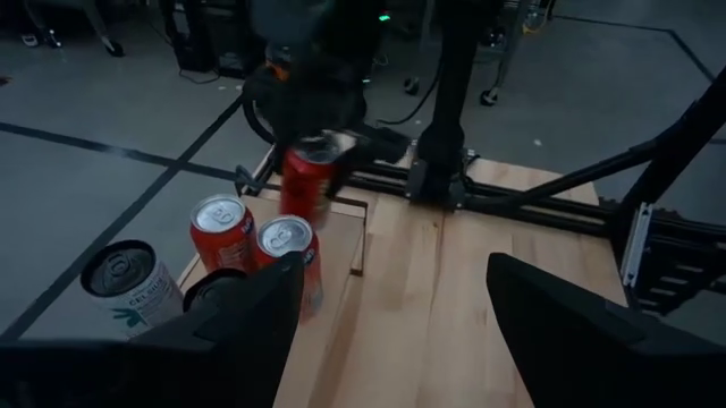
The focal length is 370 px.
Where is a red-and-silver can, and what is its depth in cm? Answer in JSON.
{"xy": [309, 168], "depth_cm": 37.9}
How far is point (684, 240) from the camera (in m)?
0.714
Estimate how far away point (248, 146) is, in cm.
227.6
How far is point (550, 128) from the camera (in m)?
2.530
